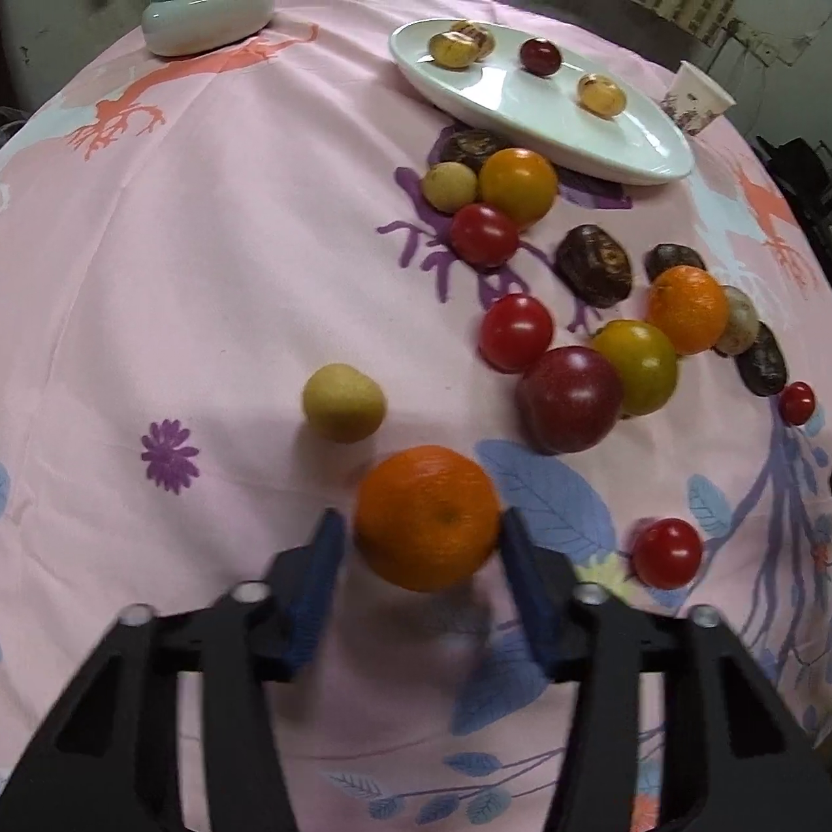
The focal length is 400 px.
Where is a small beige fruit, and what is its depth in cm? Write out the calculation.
Position in the image: (343, 403)
Edge pixels: (307, 381), (378, 428)
Apparent size = √((378 - 307)² + (428 - 381)²) = 85 px
Real size ≈ 2.9 cm
Distance from the camera = focal length × real size / apparent size = 400 × 2.9 / 85 = 13.6 cm
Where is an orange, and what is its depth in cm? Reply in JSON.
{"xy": [428, 517], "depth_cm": 10.4}
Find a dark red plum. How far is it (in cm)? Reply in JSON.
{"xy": [569, 400], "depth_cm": 12.8}
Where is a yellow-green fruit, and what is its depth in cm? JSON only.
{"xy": [638, 366], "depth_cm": 14.3}
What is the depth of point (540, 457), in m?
0.155
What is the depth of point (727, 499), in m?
0.167
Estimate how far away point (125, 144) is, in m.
0.166
